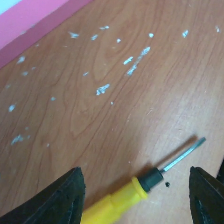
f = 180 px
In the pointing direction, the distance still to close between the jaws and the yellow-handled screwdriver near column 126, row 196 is 1.4 in.
